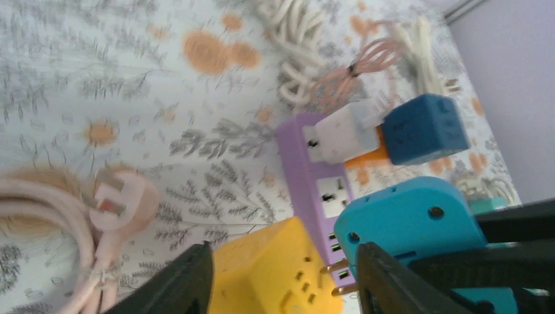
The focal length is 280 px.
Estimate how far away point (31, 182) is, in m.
0.15
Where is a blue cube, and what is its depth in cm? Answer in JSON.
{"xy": [425, 134], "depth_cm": 27.6}
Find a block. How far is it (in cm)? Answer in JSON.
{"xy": [270, 281], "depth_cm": 12.0}
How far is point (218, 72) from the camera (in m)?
0.26
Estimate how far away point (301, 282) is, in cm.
13.6
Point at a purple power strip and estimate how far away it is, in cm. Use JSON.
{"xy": [305, 171], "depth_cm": 24.3}
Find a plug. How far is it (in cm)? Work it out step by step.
Position in the image: (345, 130)
Edges: (319, 143), (379, 120)
Size in pixels = sqrt((379 - 319)**2 + (143 - 120)**2) = 64 px
True size ~ 5.5 cm
Depth = focal length * true size / size in pixels = 280 * 5.5 / 64 = 24.1 cm
